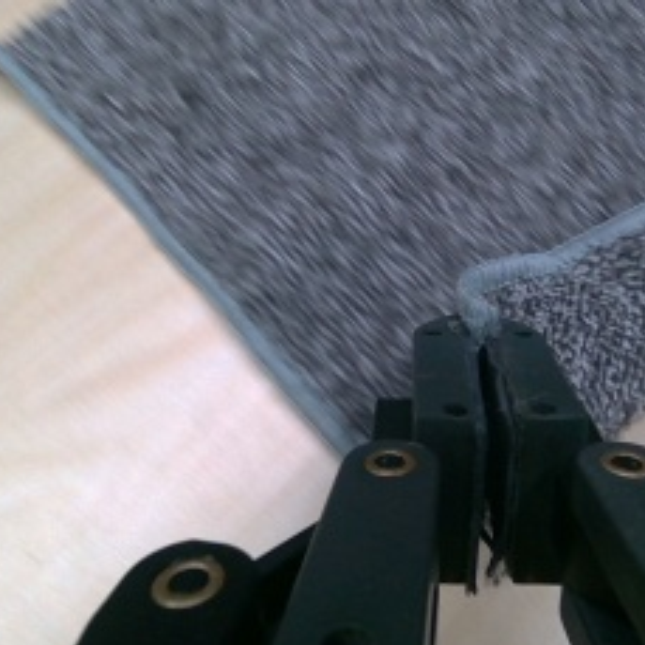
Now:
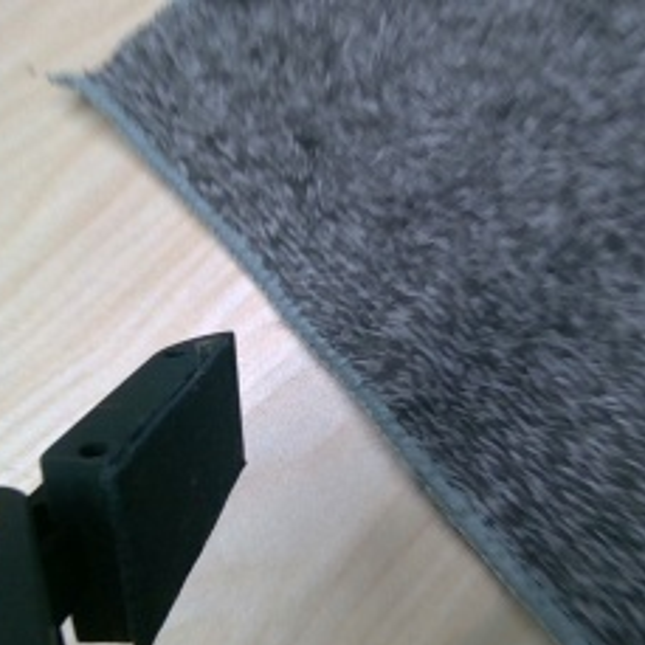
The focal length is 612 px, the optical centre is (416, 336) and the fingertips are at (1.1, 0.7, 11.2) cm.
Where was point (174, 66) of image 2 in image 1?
[79, 41]
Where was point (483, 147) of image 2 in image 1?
[348, 102]
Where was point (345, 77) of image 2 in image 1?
[231, 48]
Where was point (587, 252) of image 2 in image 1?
[428, 179]
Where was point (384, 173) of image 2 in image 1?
[258, 122]
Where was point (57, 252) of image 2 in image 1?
out of view
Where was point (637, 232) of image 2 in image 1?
[474, 164]
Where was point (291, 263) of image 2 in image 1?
[167, 195]
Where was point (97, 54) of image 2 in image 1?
[8, 30]
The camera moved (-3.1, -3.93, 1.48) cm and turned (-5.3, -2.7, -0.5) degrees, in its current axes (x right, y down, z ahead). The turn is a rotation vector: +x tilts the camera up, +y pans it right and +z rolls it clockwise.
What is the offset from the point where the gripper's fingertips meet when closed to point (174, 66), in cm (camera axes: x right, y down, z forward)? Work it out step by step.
In image 1: (79, 41)
Lens distortion: small
Corrected for the turn = (79, 41) rotated by (5.3, 2.7, 0.5) degrees = (103, -27)
Disparity in y = -27 - 66 = -93 px
Pixels from centre = -27 - 336 = -363 px
Depth = (focal length * move down - pixels from centre * move ahead) / disparity = (612 * (-3.93) - (-363) * 1.48) / (-93) = (-2405.16 - (-537.24)) / (-93) = -1867.92 / (-93) = 20.1 cm
Right of the camera = (x - centre x) * depth / focal length = (174 - 416) * 20.1 / 612 = -7.9 cm
Down from the camera = (y - centre y) * depth / focal length = (66 - 336) * 20.1 / 612 = -8.9 cm
Offset = (right, down, depth) - fingertips = (-7.9, -8.9, 20.1) - (1.1, 0.7, 11.2) = (-9.0, -9.6, 8.9) cm
Would the fingertips close on that exact spot? no
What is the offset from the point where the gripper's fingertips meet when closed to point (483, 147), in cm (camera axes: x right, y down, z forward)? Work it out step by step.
In image 1: (348, 102)
Lens distortion: small
Corrected for the turn = (348, 102) rotated by (5.3, 2.7, 0.5) degrees = (377, 35)
Disparity in y = 35 - 147 = -112 px
Pixels from centre = 35 - 336 = -301 px
Depth = (focal length * move down - pixels from centre * move ahead) / disparity = (612 * (-3.93) - (-301) * 1.48) / (-112) = (-2405.16 - (-445.48)) / (-112) = -1959.68 / (-112) = 17.5 cm
Right of the camera = (x - centre x) * depth / focal length = (483 - 416) * 17.5 / 612 = 1.9 cm
Down from the camera = (y - centre y) * depth / focal length = (147 - 336) * 17.5 / 612 = -5.4 cm
Offset = (right, down, depth) - fingertips = (1.9, -5.4, 17.5) - (1.1, 0.7, 11.2) = (0.8, -6.1, 6.3) cm
Would the fingertips close on that exact spot? no
